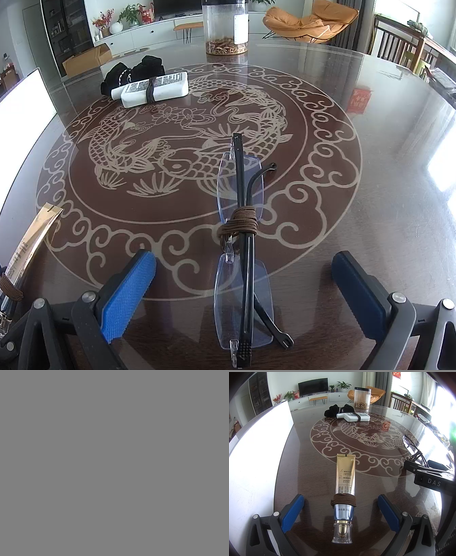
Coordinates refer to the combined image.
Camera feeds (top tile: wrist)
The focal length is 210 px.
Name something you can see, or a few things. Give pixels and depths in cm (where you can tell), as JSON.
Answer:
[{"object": "glossy table", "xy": [392, 170], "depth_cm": 15.0}, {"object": "folded glasses", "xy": [243, 248]}]

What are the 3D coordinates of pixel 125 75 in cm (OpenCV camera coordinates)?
(-14.7, -15.4, 24.0)

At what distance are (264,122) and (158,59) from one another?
0.610ft

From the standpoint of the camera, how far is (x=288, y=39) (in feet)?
4.798

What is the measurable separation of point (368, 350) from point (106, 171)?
0.785 feet

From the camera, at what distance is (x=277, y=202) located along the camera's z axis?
13.8 centimetres

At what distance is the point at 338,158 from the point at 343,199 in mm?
45

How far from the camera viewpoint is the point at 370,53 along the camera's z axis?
1530 mm

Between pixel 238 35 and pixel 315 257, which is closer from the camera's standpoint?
pixel 315 257

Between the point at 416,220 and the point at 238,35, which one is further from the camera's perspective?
the point at 238,35

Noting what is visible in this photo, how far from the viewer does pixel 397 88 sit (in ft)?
0.913

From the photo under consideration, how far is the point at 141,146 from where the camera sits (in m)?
0.183

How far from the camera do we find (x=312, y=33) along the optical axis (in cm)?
128.3

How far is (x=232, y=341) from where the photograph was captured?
0.086 meters

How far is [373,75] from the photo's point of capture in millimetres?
306

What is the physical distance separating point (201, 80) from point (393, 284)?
1.009ft

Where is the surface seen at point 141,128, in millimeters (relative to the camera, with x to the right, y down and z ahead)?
(-92, -60, 201)

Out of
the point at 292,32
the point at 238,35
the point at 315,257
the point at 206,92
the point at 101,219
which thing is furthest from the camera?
the point at 292,32
